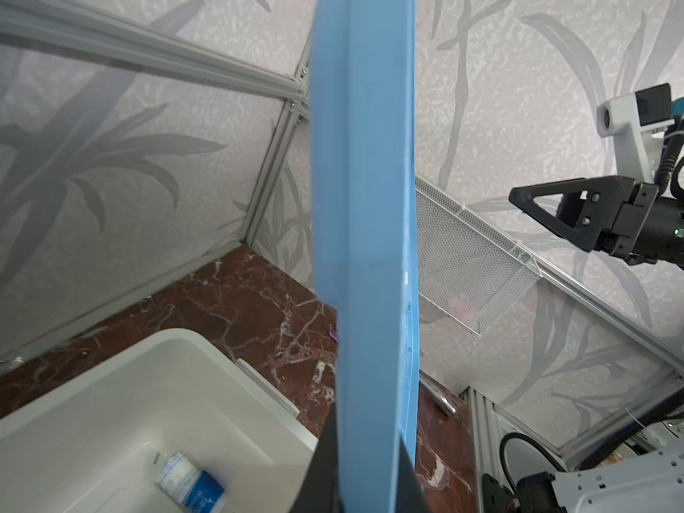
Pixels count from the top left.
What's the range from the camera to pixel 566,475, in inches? 16.9 inches
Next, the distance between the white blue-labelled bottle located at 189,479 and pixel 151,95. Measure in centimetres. 45.0 centimetres
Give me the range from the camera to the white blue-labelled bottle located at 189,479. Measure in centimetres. 35.9 centimetres
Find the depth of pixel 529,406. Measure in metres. 0.728 metres
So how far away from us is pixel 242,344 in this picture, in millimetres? 560 millimetres
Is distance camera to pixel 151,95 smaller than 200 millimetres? No
